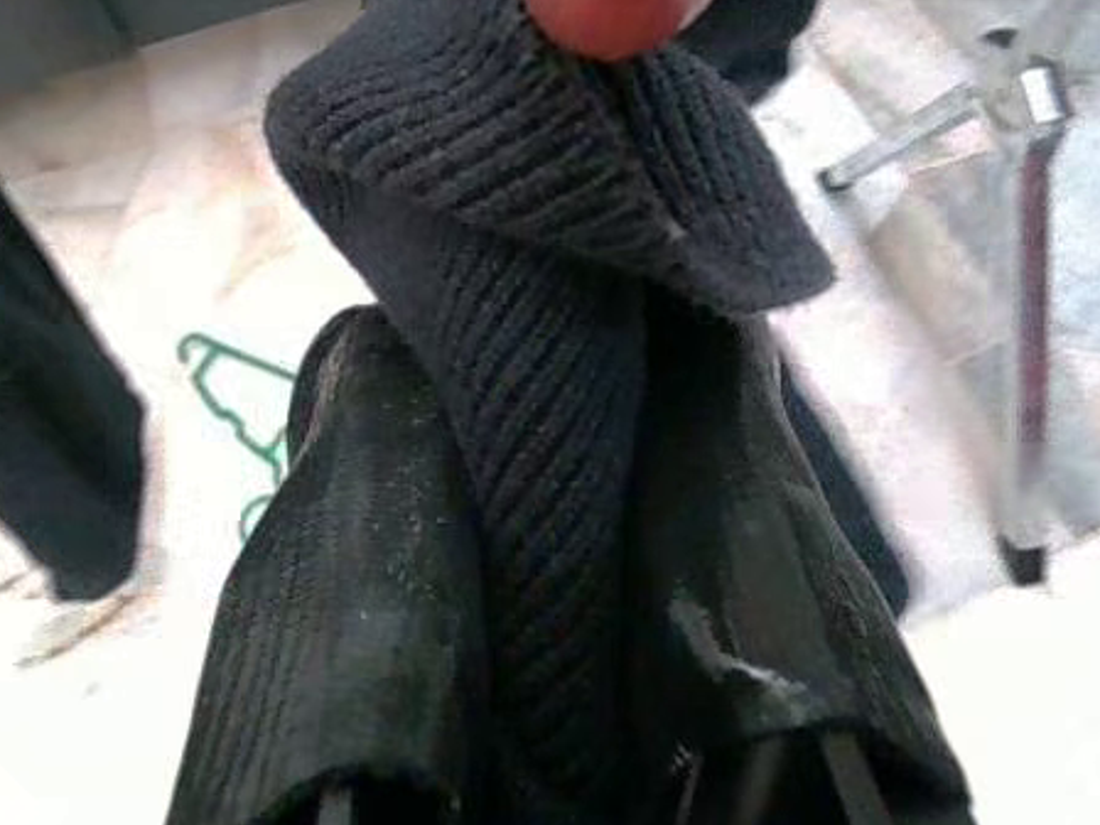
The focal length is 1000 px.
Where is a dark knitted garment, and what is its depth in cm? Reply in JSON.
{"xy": [511, 187], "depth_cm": 6.0}
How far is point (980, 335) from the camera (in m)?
0.808
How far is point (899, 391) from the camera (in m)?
0.791
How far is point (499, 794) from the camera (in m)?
0.060
